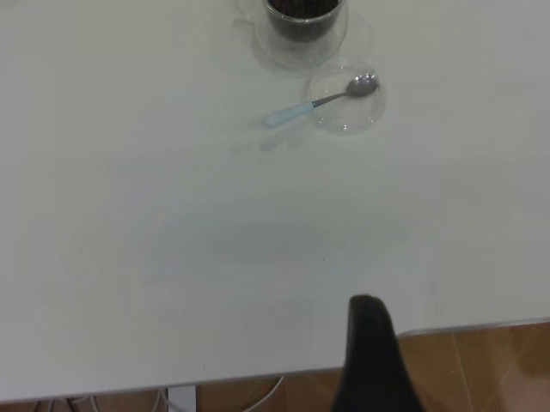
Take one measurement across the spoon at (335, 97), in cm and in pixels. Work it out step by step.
Real size ≈ 13.0 cm
Edges: (269, 126), (377, 79)
Apparent size = √((377 − 269)² + (126 − 79)²) = 118 px
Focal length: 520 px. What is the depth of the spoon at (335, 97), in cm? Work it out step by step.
Distance = focal length × real size / apparent size = 520 × 13.0 / 118 = 57.3 cm
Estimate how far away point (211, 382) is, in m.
0.449
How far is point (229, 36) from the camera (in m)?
0.604
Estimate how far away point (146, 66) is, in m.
0.586
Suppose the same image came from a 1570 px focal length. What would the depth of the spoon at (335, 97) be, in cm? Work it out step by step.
Distance = focal length × real size / apparent size = 1570 × 13.0 / 118 = 173.0 cm
